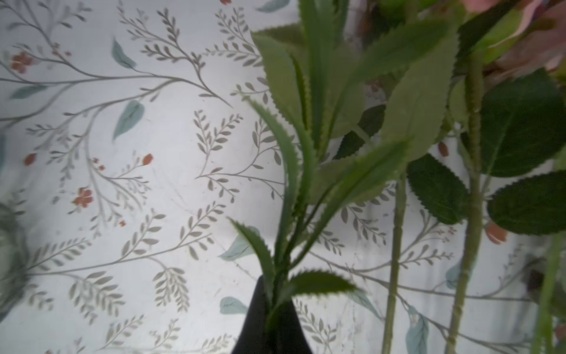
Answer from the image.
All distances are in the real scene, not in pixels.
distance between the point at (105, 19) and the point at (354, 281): 9.7in
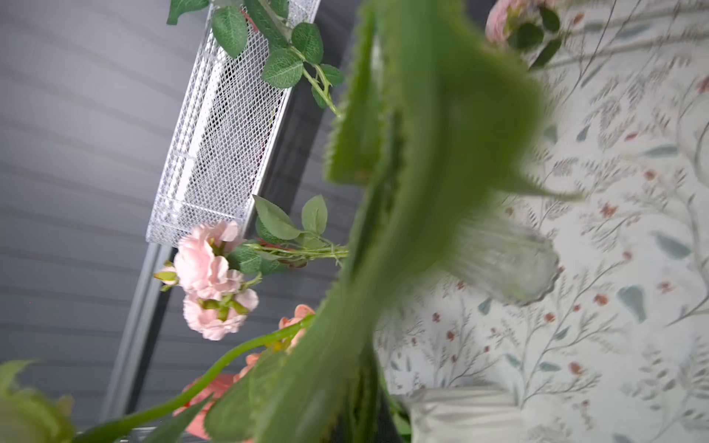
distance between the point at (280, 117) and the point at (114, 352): 18.7in
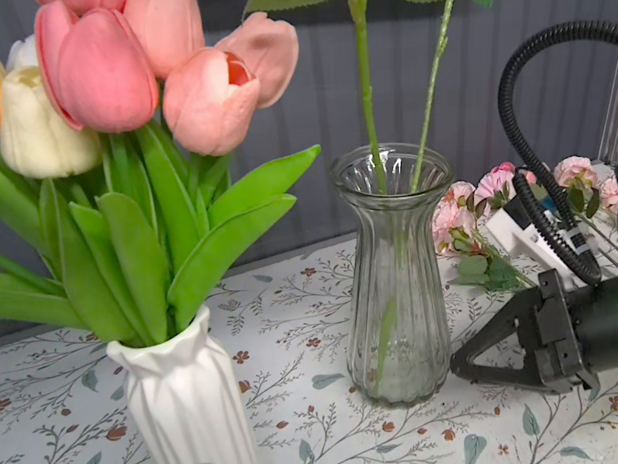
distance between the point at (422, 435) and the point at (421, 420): 0.6in
